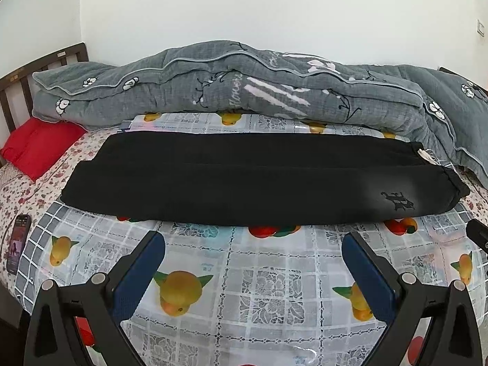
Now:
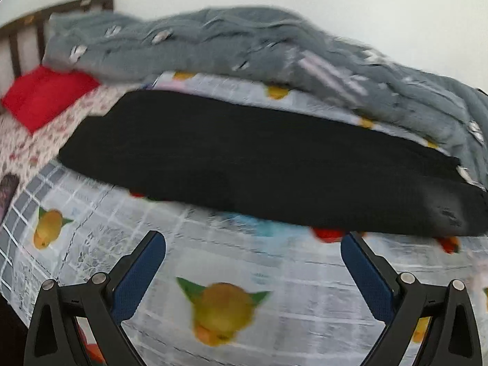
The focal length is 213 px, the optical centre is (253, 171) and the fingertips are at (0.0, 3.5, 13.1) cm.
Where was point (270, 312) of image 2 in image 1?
[213, 290]
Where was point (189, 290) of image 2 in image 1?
[158, 278]
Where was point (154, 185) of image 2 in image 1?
[137, 208]
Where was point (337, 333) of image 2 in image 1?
[268, 307]
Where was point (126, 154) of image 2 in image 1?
[112, 189]
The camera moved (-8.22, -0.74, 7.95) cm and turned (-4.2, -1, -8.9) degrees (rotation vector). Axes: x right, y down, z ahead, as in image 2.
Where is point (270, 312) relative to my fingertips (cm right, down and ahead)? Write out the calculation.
Same point in image 1: (213, 290)
Lens distortion: too large to triangulate
Depth by eye ≈ 16.5 cm
Right of the camera ≈ 1.5 cm
Down from the camera ≈ 12.9 cm
Offset = (right, down, depth) - fingertips = (1.5, 12.9, 16.5) - (0.0, 3.5, 13.1) = (1.5, 9.4, 3.4) cm
Would closing now pinch that exact spot? no
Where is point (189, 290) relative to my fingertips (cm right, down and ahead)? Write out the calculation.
Same point in image 1: (158, 278)
Lens distortion: significant, but it mostly cancels in the depth
Without the rotation = (158, 278) rotated by (4.2, 1, 8.9) degrees = (152, 244)
Disparity in y = 244 - 290 = -46 px
Pixels from centre = 244 - 171 = 73 px
Depth = (focal length * move down - pixels from centre * move ahead) / disparity = (213 * (-0.74) - 73 * 7.95) / (-46) = (-157.62 - 580.35) / (-46) = -737.97 / (-46) = 16.0 cm
Right of the camera ≈ -5.6 cm
Down from the camera ≈ 10.4 cm
Offset = (right, down, depth) - fingertips = (-5.6, 10.4, 16.0) - (0.0, 3.5, 13.1) = (-5.6, 6.9, 2.9) cm
Would closing now pinch that exact spot? no
